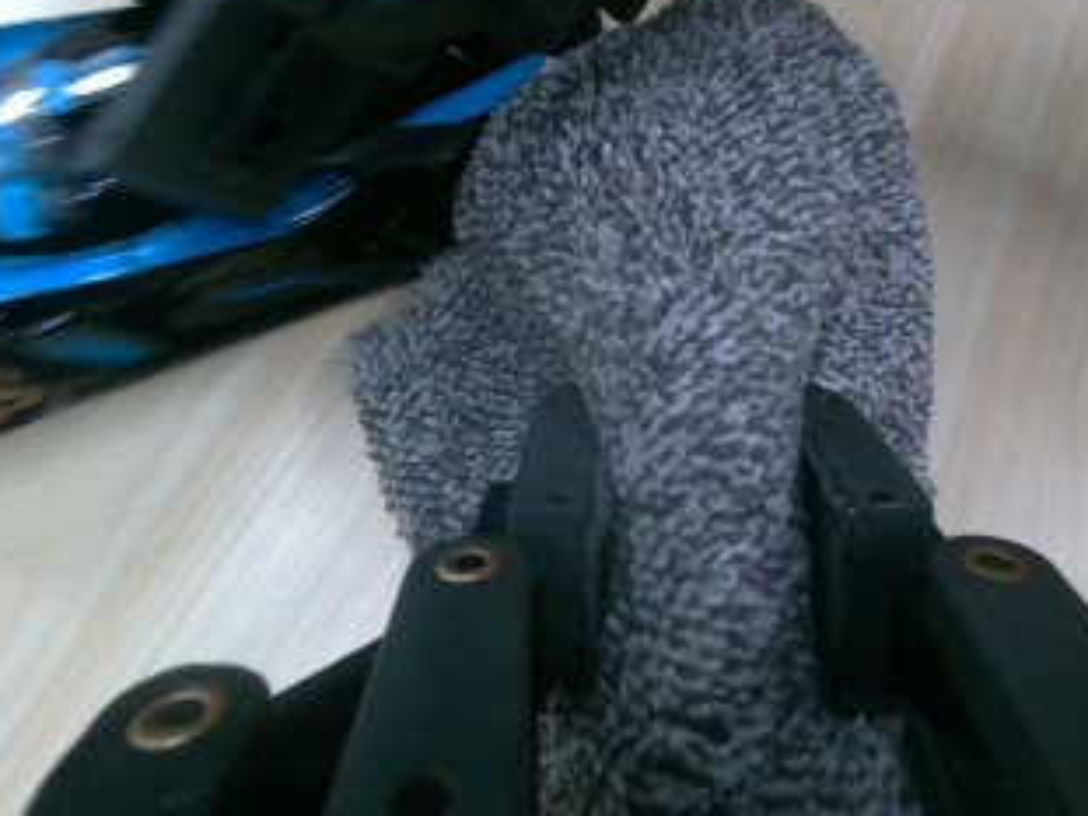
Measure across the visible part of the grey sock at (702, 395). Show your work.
Real size ≈ 8.8 cm
Endpoints: (355, 395), (932, 395)
Size in pixels = 932 − 355 = 577 px
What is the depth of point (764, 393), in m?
0.079
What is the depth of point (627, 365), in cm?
8.3
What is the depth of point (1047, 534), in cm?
14.0
